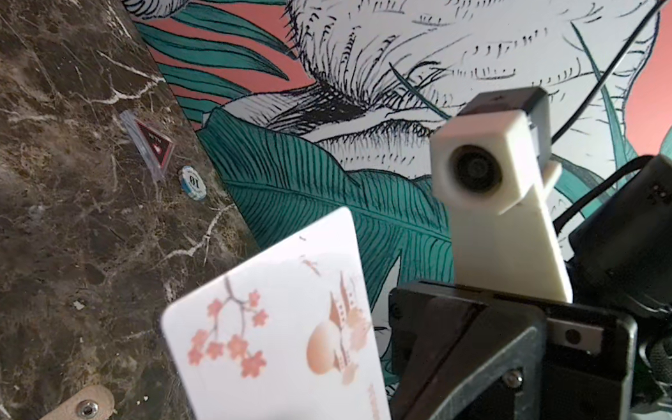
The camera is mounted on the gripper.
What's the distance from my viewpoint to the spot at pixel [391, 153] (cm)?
64.2
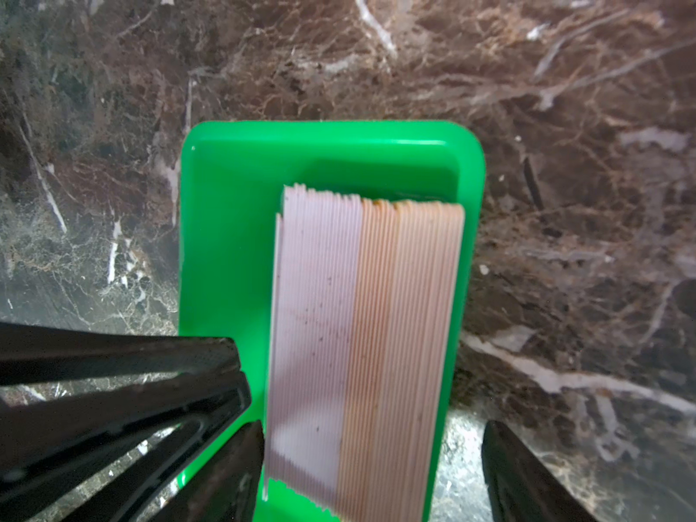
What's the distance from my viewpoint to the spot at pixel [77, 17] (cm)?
19.3
